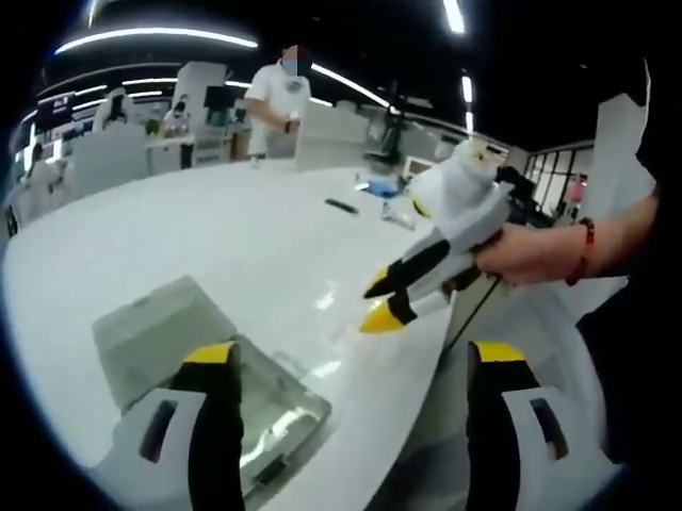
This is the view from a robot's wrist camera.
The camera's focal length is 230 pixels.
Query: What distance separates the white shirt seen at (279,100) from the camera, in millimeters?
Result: About 1144 mm.
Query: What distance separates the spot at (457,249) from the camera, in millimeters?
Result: About 173 mm.
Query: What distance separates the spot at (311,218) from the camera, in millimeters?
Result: About 584 mm.
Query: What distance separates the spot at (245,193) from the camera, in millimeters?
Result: About 665 mm.
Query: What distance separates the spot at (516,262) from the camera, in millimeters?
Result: About 158 mm.
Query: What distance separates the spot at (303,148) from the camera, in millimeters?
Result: About 1019 mm.
